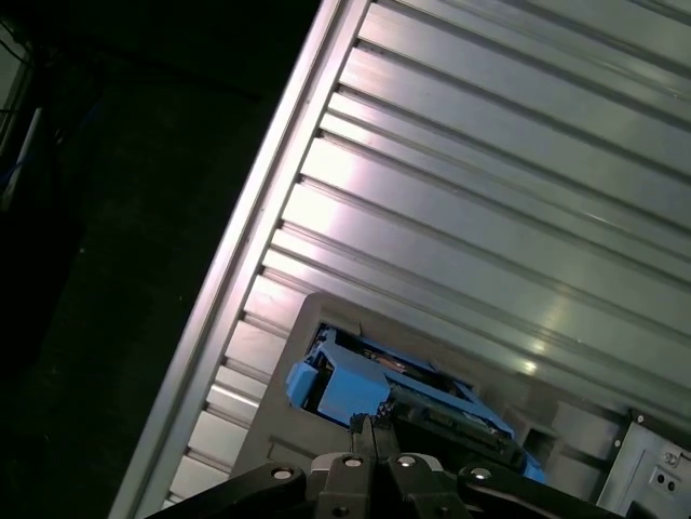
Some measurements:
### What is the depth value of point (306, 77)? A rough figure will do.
14 inches

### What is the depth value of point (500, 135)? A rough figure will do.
13 inches

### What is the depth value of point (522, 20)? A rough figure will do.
13 inches

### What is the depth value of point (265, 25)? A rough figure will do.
45 inches

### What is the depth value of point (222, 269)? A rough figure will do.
14 inches

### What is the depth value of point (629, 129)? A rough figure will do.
13 inches

